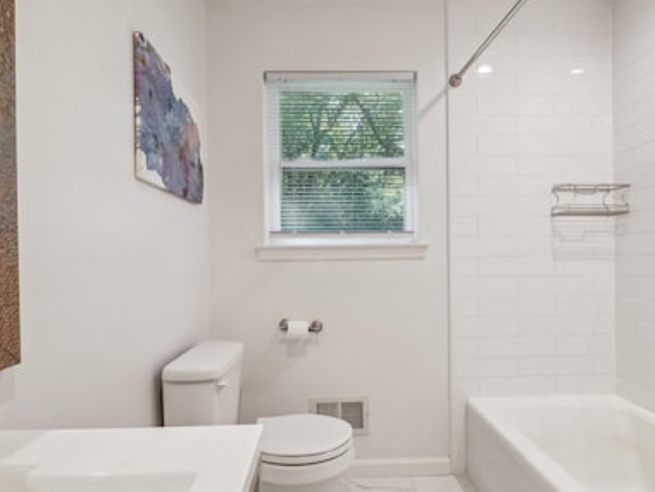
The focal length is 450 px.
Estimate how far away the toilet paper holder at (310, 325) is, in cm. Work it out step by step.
Opposite edges: (278, 324), (323, 326)
Real size ≈ 22.9 cm
Size in the image = √((323 - 278)² + (326 - 324)²) = 45 px
Distance from the camera = focal length × real size / size in the image = 450 × 22.9 / 45 = 229.0 cm
